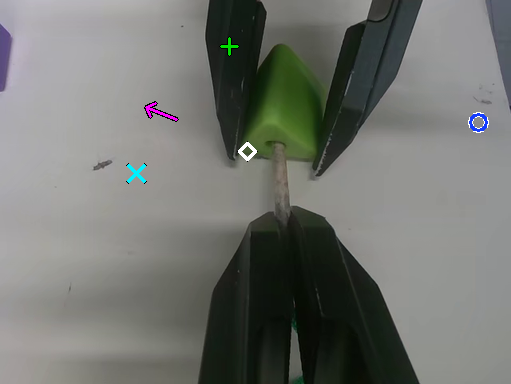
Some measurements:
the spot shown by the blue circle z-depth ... 12.8 centimetres
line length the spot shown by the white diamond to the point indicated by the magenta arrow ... 4.8 centimetres
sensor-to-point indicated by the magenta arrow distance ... 12.9 centimetres
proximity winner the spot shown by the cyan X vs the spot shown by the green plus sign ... the spot shown by the green plus sign
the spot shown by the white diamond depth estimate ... 11.7 centimetres
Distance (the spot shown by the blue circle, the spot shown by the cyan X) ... 13.9 centimetres
